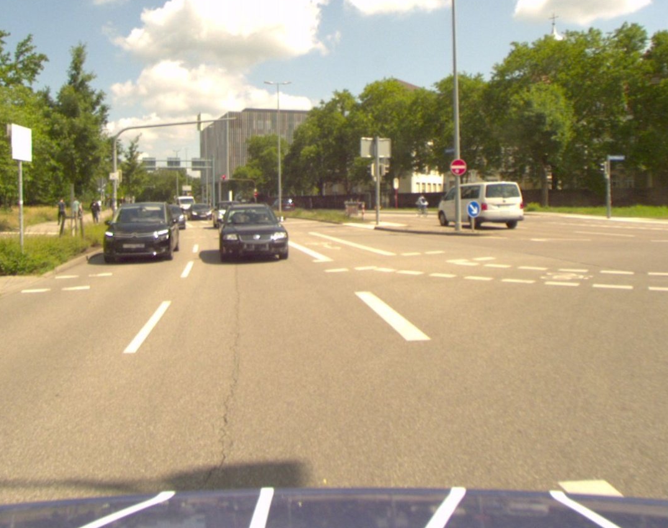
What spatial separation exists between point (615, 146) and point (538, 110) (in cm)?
1681

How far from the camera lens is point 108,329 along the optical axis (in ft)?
24.1

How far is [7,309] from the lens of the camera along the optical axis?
8.70 m

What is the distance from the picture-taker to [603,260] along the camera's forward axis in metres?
14.1

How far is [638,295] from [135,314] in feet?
25.8

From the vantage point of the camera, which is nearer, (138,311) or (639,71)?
(138,311)

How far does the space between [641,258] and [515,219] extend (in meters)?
8.45

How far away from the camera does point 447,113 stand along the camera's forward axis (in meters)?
69.0

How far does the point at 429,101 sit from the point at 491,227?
1893 inches

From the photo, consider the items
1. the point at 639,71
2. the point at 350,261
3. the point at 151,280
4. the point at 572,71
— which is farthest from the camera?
the point at 572,71

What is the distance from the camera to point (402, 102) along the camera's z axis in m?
76.4

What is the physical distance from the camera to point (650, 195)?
59.7 m

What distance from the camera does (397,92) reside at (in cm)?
7723

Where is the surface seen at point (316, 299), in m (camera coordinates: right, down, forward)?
(-0.36, 0.57, 9.68)

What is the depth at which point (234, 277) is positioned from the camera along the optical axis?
12068 mm

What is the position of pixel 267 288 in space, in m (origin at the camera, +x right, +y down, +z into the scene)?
(-1.33, 0.43, 10.59)

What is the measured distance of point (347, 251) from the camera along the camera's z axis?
17918 millimetres

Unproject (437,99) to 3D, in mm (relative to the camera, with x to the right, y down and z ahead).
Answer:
(11949, -19864, 68007)

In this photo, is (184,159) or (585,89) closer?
(585,89)

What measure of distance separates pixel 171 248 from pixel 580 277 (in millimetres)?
9556

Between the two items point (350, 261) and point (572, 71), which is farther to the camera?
point (572, 71)

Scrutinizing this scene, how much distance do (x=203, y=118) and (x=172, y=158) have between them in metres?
48.2

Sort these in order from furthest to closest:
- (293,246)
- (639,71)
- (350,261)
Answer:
(639,71) > (293,246) > (350,261)
